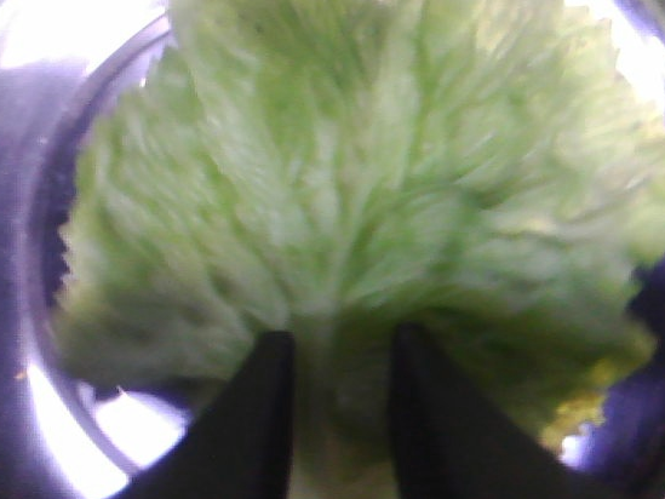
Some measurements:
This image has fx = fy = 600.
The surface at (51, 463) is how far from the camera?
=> 13.6 centimeters.
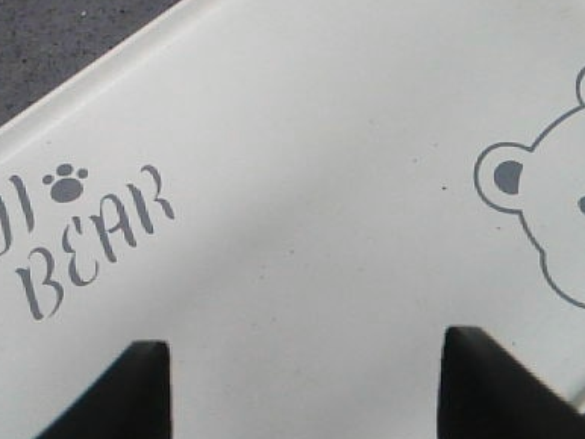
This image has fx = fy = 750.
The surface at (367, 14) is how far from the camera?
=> 37.7 centimeters.
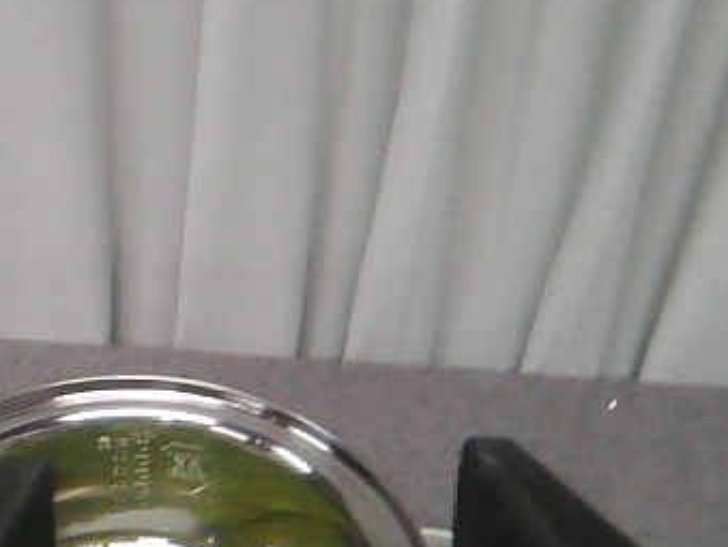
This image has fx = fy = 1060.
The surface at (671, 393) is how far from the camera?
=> 79.8 centimeters.
